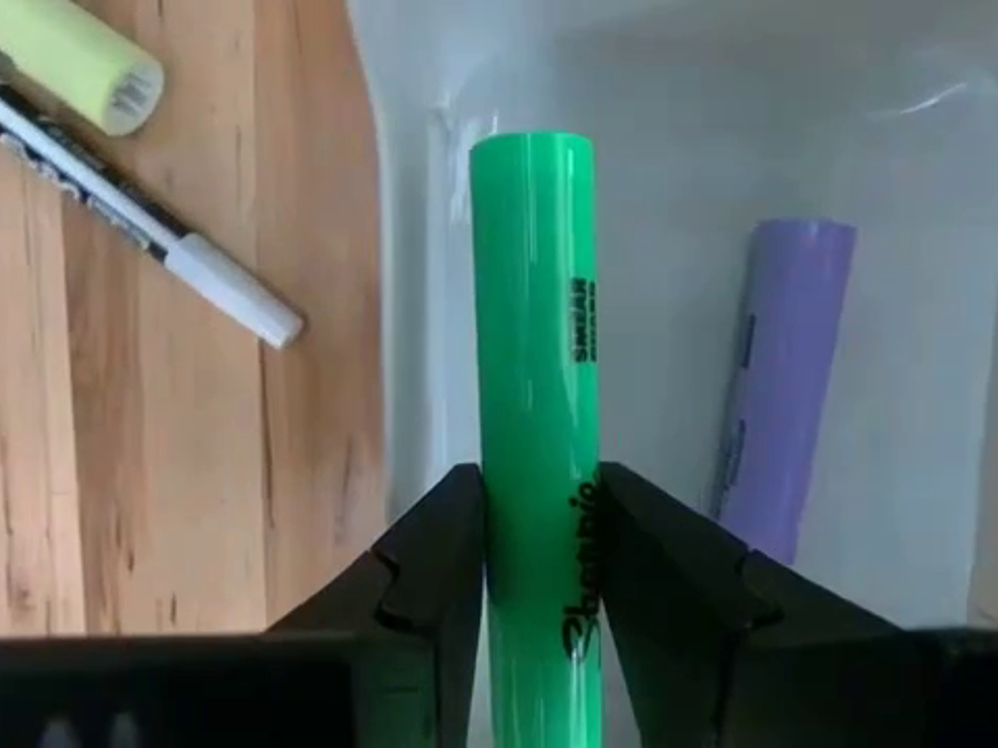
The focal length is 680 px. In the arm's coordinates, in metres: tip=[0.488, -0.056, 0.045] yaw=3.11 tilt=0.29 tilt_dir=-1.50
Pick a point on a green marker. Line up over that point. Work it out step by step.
Green marker: at (535, 356)
Spot straight below the gripper: (544, 489)
Error right in the picture ~ -0.003 m
Error up in the picture ~ 0.022 m
Picture right, in the arm's axes = (cos(yaw), sin(yaw)) = (cos(3.11), sin(3.11)) = (-1.000, 0.032)
Picture up, in the arm's axes = (-sin(yaw), cos(yaw)) = (-0.032, -1.000)
Move = error right * picture right + error up * picture up = -0.003 * (-1.000, 0.032) + 0.022 * (-0.032, -1.000) = (0.002, -0.022) m
New position = tip + move = (0.488, -0.056) + (0.002, -0.022) = (0.490, -0.078) m
Distance to move = sqrt(0.002**2 + (-0.022)**2) = 0.022 m
Lined up before moving (within 0.02 m)? 0.022 >= 0.02, so no
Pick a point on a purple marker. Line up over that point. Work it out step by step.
Purple marker: at (776, 395)
Spot straight below the gripper: (544, 489)
Error right in the picture ~ 0.049 m
Error up in the picture ~ 0.013 m
Picture right, in the arm's axes = (cos(yaw), sin(yaw)) = (cos(3.11), sin(3.11)) = (-1.000, 0.032)
Picture up, in the arm's axes = (-sin(yaw), cos(yaw)) = (-0.032, -1.000)
Move = error right * picture right + error up * picture up = 0.049 * (-1.000, 0.032) + 0.013 * (-0.032, -1.000) = (-0.049, -0.011) m
New position = tip + move = (0.488, -0.056) + (-0.049, -0.011) = (0.439, -0.067) m
Distance to move = sqrt((-0.049)**2 + (-0.011)**2) = 0.050 m
Lined up before moving (within 0.02 m)? 0.050 >= 0.02, so no
